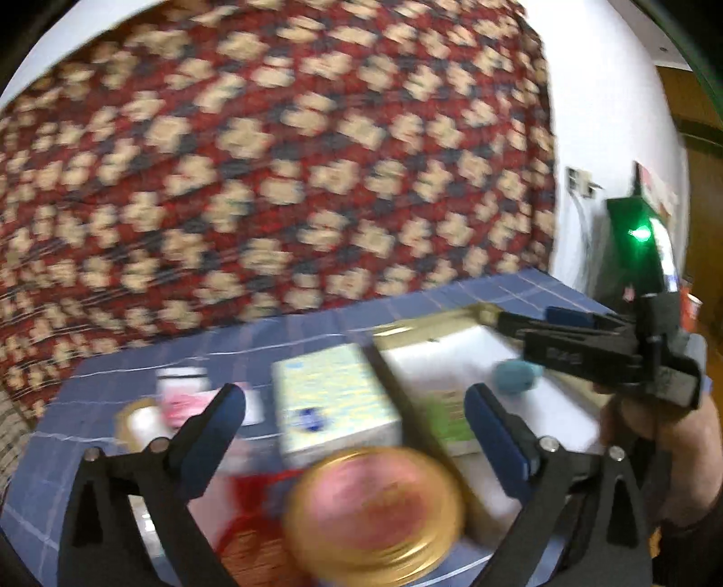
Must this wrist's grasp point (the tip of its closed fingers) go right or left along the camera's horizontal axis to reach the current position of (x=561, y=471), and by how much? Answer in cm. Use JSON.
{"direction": "right", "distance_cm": 5.9}

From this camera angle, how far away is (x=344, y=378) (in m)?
0.260

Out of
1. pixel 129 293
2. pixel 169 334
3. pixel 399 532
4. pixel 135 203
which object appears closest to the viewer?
pixel 399 532

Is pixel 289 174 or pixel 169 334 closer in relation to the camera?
pixel 289 174

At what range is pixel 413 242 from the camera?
535 mm

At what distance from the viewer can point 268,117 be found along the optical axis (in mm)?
345

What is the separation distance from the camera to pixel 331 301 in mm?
540

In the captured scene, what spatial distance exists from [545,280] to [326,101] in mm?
612

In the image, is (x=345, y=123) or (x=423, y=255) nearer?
(x=345, y=123)

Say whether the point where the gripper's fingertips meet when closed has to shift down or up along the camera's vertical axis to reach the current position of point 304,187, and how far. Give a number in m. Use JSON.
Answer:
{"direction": "up", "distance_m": 0.235}

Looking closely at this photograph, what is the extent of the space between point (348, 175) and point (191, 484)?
47.0 cm

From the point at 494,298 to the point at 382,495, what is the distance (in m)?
0.467

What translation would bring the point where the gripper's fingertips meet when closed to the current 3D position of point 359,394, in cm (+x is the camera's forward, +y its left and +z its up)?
(10.8, -0.6, -4.2)

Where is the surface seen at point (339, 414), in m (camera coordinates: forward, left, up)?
(0.220, 0.012, -0.088)

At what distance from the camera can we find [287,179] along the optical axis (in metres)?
0.405

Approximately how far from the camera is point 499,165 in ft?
1.639

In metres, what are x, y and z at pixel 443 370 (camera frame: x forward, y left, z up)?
(0.325, -0.111, -0.077)

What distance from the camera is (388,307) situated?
0.514m

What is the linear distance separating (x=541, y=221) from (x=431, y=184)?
1.080ft

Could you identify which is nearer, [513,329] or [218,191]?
[513,329]

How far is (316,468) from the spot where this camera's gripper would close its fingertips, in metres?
0.094

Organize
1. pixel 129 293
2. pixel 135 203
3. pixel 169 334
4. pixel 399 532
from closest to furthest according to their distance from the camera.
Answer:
1. pixel 399 532
2. pixel 135 203
3. pixel 129 293
4. pixel 169 334

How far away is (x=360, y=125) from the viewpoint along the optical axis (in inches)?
15.80

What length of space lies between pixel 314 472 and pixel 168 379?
0.195 m

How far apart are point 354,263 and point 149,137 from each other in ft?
1.483

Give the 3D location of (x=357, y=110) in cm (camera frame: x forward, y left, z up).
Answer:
(38.5, -0.6, 34.0)

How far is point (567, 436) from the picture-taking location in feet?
0.648
